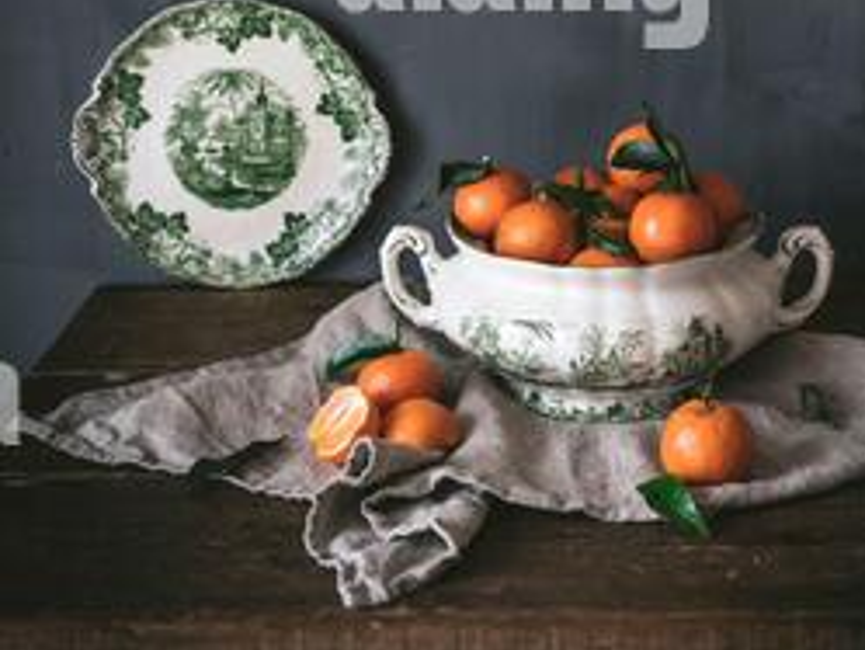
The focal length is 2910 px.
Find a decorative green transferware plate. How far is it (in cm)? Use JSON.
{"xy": [231, 140], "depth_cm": 222.5}
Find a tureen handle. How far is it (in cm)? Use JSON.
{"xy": [818, 283], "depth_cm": 190.7}
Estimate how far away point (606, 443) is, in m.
1.811
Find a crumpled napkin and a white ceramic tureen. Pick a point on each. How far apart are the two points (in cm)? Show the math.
Crumpled napkin: at (519, 446), depth: about 180.2 cm
White ceramic tureen: at (606, 318), depth: about 180.0 cm
Offset in the image plane: about 9.6 cm
Depth offset = 180.2 - 180.0 = 0.2 cm
Total distance = sqrt(offset in the image plane^2 + depth offset^2) = sqrt(9.6^2 + 0.2^2) = 9.6 cm
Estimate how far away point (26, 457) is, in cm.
183.8
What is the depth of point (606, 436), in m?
1.819
